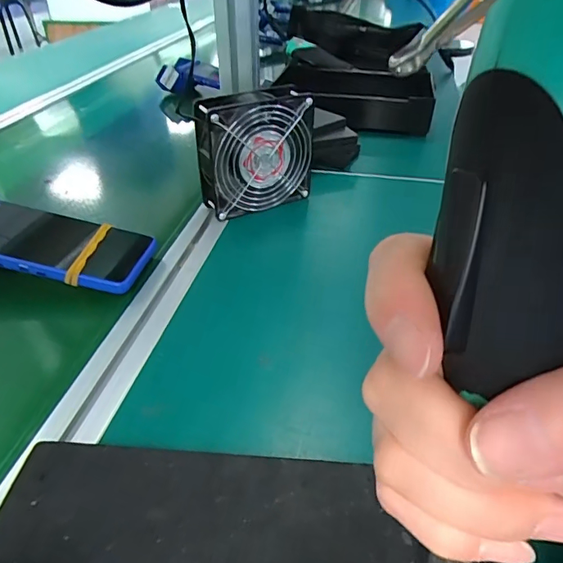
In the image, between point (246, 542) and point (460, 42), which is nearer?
point (246, 542)

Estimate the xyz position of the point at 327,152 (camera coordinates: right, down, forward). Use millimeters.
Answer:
(59, -164, 582)

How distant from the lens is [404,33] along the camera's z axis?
103.4 cm

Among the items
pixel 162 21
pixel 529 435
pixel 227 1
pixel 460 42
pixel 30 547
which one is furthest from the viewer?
pixel 460 42

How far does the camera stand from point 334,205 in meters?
0.544

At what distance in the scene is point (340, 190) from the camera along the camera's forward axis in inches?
21.80

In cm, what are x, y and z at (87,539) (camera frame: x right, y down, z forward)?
(-9.8, 13.1, 23.2)

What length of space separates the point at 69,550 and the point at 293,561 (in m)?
0.112

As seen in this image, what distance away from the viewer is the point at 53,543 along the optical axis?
0.230 metres

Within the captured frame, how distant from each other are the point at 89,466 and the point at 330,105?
596 mm

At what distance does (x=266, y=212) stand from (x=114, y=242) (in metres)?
0.163

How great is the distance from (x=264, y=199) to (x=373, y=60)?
0.720m

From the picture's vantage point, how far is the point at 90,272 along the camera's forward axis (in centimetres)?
39.6

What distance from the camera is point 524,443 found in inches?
3.83

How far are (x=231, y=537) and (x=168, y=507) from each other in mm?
38

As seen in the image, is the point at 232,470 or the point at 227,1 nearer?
the point at 232,470

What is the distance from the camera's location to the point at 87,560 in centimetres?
22.4

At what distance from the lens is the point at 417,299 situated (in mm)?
102

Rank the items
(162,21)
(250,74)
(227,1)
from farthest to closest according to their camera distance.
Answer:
(162,21)
(250,74)
(227,1)

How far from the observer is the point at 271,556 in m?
0.226

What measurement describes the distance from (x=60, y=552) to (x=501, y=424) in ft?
0.747

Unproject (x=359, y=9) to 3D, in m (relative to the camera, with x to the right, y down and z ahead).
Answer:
(0.309, -1.075, 1.801)

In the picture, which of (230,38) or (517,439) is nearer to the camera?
(517,439)
